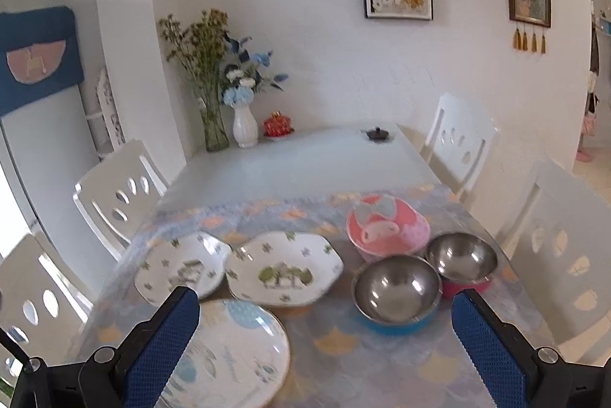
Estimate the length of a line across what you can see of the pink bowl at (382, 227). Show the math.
Physical span ≈ 13.7 cm
Edges: (347, 232), (424, 218)
Span in pixels = √((424 - 347)² + (232 - 218)²) = 78 px
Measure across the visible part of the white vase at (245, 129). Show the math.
Physical span ≈ 15.8 cm
Edges: (245, 104), (245, 148)
Span in pixels = 148 - 104 = 44 px
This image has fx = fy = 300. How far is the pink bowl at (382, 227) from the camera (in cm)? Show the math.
Depth = focal length · physical span / span in pixels = 300 · 13.7 / 78 = 52.7 cm
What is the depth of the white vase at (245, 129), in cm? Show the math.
Depth = focal length · physical span / span in pixels = 300 · 15.8 / 44 = 107.7 cm
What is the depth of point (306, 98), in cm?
108.1
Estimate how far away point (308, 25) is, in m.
0.94
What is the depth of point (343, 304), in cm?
44.2
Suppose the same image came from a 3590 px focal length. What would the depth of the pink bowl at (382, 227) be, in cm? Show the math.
Depth = focal length · physical span / span in pixels = 3590 · 13.7 / 78 = 630.6 cm
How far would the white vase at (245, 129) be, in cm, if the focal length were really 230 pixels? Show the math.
Depth = focal length · physical span / span in pixels = 230 · 15.8 / 44 = 82.6 cm
